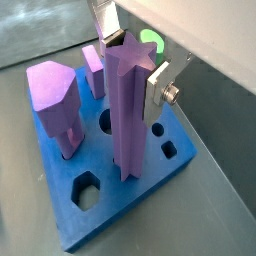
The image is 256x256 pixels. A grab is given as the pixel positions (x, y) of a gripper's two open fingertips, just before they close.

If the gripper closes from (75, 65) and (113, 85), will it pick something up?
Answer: Yes

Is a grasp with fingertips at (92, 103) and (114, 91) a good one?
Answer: No

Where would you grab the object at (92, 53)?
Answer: [[82, 79], [104, 71]]

